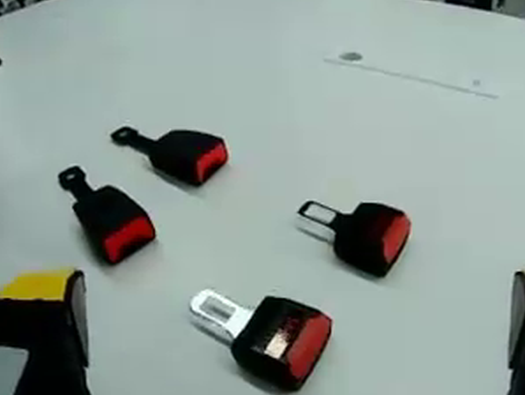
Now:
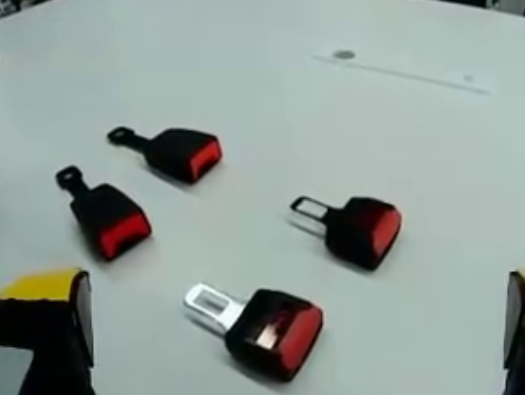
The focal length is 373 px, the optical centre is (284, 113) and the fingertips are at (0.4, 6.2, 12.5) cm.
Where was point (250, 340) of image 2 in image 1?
[258, 349]
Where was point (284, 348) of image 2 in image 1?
[292, 357]
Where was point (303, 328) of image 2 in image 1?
[312, 337]
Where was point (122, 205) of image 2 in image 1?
[126, 207]
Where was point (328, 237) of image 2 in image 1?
[337, 242]
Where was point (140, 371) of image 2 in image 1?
[143, 377]
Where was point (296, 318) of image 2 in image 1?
[305, 326]
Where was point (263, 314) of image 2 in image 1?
[271, 322]
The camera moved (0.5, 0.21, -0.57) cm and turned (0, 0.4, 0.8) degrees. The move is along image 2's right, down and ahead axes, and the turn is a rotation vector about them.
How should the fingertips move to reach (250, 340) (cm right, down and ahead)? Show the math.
Match in image 1: (258, 349)
Lens distortion: too large to triangulate
Depth by eye ≈ 18.5 cm
Right of the camera ≈ -2.0 cm
Down from the camera ≈ 13.1 cm
From the fingertips = (right, down, depth) − fingertips = (-2.0, 13.1, 18.5) − (0.4, 6.2, 12.5) = (-2.4, 6.9, 6.0) cm
Is that point where the fingertips would close? no
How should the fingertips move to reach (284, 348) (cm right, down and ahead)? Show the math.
Match in image 1: (292, 357)
Lens distortion: too large to triangulate
Depth by eye ≈ 18.1 cm
Right of the camera ≈ 0.0 cm
Down from the camera ≈ 13.3 cm
From the fingertips = (right, down, depth) − fingertips = (0.0, 13.3, 18.1) − (0.4, 6.2, 12.5) = (-0.4, 7.1, 5.6) cm
Is that point where the fingertips would close? no
